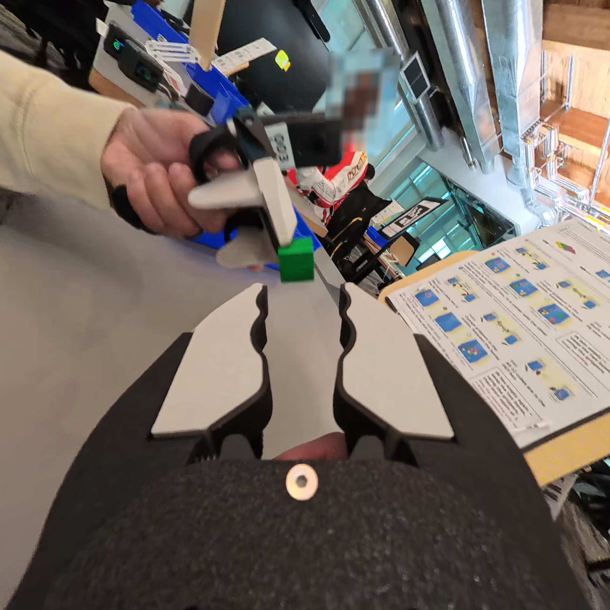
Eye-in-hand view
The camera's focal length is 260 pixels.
estimated depth of the table at (82, 297)	23.6 cm
estimated depth of the wooden stand at (565, 450)	32.1 cm
estimated depth of the spot at (0, 366)	17.0 cm
estimated depth of the green cube at (296, 263)	14.8 cm
estimated depth of the spot at (4, 537)	13.0 cm
estimated depth of the spot at (539, 153)	382.0 cm
